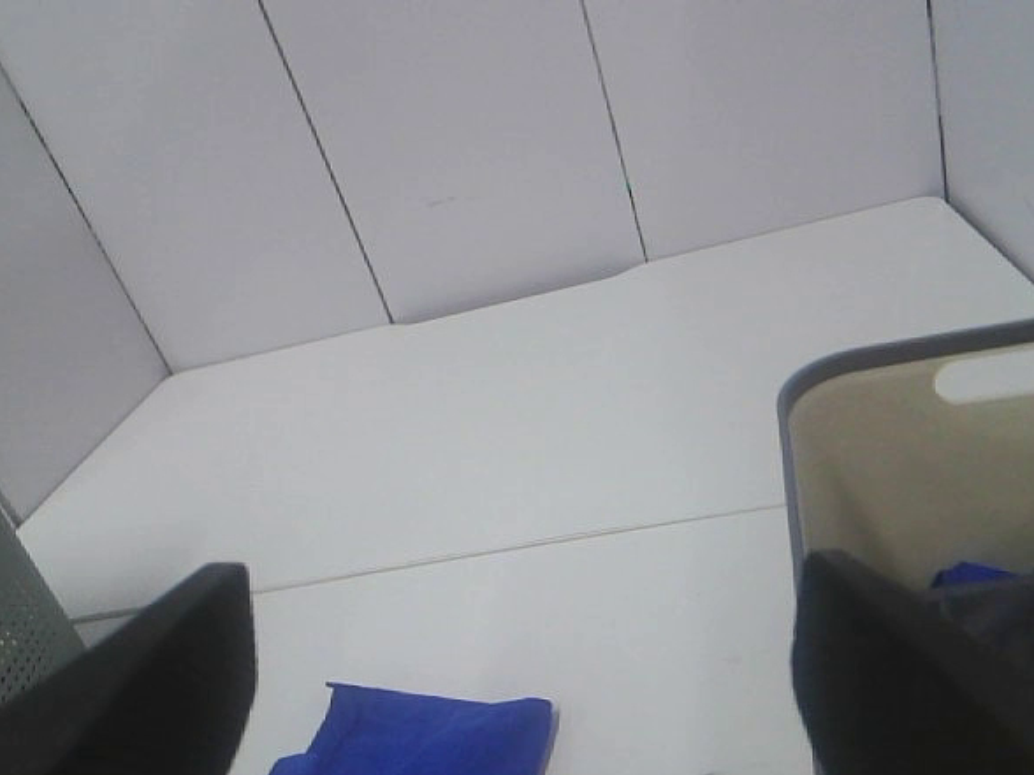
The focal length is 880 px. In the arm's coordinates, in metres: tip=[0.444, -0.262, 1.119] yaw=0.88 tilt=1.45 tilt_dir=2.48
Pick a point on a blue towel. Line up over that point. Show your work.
Blue towel: pixel (401, 768)
Going straight down, the gripper lands: below the picture
Gap right in the picture ≈ -0.133 m
Gap up in the picture ≈ 0.268 m
Picture right, in the arm's axes = (cos(yaw), sin(yaw)) = (cos(0.88), sin(0.88)) = (0.637, 0.771)
Picture up, in the arm's axes = (-sin(yaw), cos(yaw)) = (-0.771, 0.637)
Move = gap right × picture right + gap up × picture up = -0.133 × (0.637, 0.771) + 0.268 × (-0.771, 0.637) = (-0.291, 0.068) m
Goal = tip + move = (0.444, -0.262) + (-0.291, 0.068) = (0.153, -0.194) m
Length of the move = √((-0.291)² + 0.068²) = 0.299 m
Lined up already (within 0.02 m)? 0.299 ≥ 0.02, so no
